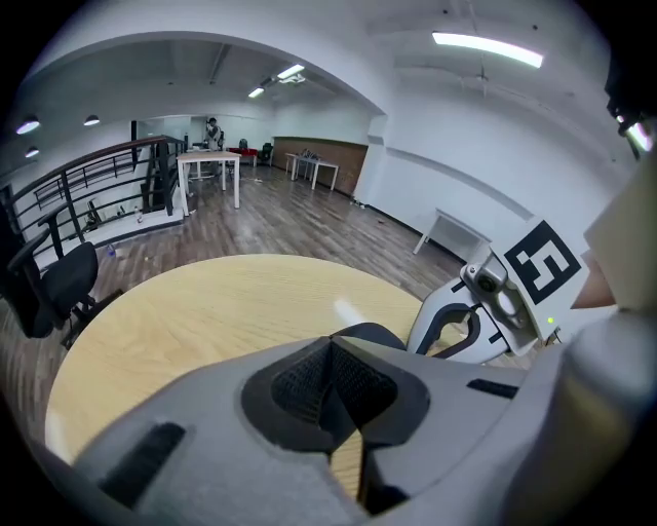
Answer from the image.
Operator: How much more depth does pixel (x=298, y=164) have than pixel (x=379, y=300) (cm)?
Robot: 415 cm
Operator: How much more depth does pixel (x=327, y=143) have than pixel (x=468, y=214) (cm)?
Robot: 159 cm
Operator: How much more depth does pixel (x=310, y=172) have than pixel (x=290, y=392) (cm)?
Robot: 435 cm
Operator: What distance separates pixel (x=310, y=172) from pixel (x=468, y=214) (cm)?
Robot: 427 cm
Operator: How far does the camera sit from pixel (x=223, y=277) (cm)?
Robot: 20 cm
Operator: Estimate the real-world distance between pixel (x=379, y=300) and pixel (x=298, y=164). Use cm.
Robot: 530 cm
